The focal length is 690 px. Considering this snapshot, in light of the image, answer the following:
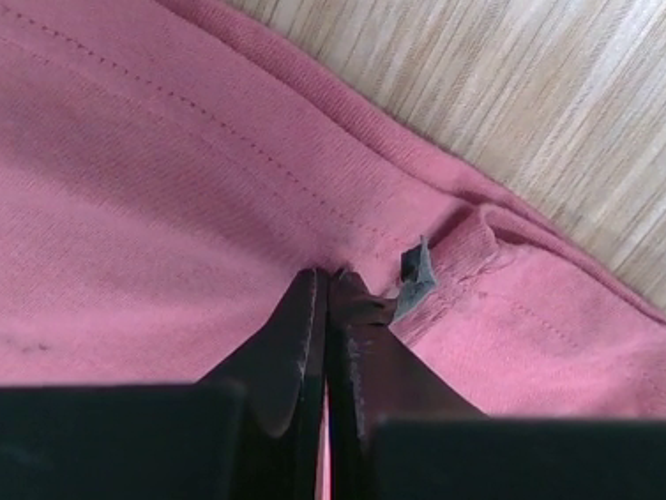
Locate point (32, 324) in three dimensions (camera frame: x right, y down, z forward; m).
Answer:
(-0.073, 0.018, 0.171)

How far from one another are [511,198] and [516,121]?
18 millimetres

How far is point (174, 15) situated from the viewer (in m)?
0.13

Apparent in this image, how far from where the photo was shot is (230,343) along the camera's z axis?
176 mm

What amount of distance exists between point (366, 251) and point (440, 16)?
0.05 m

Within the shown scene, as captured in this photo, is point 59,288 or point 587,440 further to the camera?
point 59,288

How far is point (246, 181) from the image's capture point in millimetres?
147

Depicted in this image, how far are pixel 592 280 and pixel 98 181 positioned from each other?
0.374 feet

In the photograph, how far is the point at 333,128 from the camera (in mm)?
139

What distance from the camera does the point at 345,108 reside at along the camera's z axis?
137 millimetres

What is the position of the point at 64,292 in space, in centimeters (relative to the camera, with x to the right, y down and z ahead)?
(-6.3, 1.0, 16.3)

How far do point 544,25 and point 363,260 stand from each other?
0.06 metres

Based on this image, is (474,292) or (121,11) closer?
(121,11)

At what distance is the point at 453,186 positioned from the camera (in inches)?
5.83

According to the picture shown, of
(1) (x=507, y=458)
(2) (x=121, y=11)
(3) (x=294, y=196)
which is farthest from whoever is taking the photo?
(3) (x=294, y=196)

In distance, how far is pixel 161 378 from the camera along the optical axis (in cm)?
18.6

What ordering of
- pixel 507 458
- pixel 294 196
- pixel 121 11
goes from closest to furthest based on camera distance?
1. pixel 507 458
2. pixel 121 11
3. pixel 294 196

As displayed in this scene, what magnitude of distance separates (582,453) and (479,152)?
0.388 feet

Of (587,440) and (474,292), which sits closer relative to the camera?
(587,440)

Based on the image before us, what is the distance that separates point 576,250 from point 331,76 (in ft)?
0.23

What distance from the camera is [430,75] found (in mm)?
136

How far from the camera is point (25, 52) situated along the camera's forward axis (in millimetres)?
130

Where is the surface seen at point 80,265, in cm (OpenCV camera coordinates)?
(-5.8, 0.3, 15.9)
